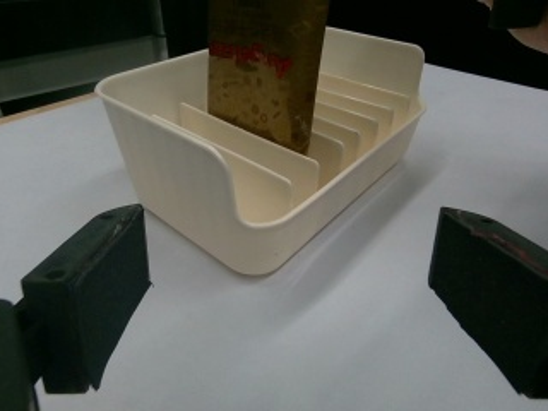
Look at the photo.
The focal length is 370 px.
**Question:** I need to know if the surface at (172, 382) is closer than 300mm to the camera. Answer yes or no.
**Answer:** yes

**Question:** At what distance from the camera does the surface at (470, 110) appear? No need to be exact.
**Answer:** About 444mm from the camera.

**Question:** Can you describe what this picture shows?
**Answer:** A cream plastic holder with dividers sits on a white surface with a flat golden-brown packet standing in it, and two dark gripper fingers frame the view.

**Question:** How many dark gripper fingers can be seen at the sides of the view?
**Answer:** Two fingers.

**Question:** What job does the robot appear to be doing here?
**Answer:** It seems to be placing a flat packet into a slotted holder or taking it out.

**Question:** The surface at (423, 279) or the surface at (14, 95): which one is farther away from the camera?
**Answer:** The farther one is the surface at (14, 95).

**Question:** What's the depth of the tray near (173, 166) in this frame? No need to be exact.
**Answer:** 209mm.

